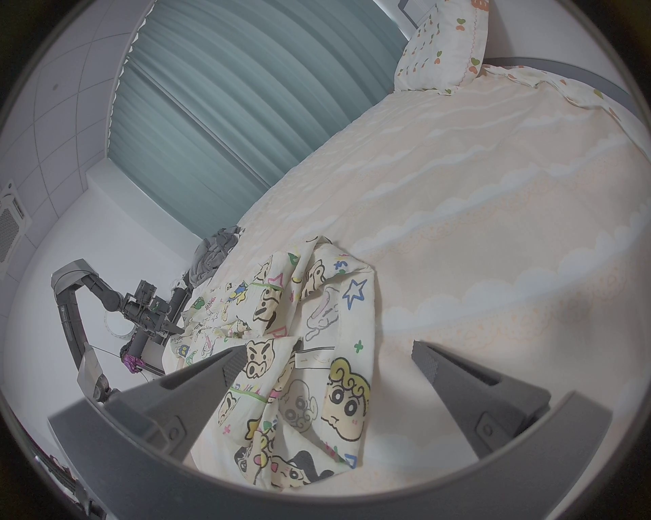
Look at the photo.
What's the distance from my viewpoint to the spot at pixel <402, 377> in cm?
7.7
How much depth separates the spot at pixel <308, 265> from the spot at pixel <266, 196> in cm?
97.8
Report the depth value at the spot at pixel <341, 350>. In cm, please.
11.0
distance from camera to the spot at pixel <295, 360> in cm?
12.7
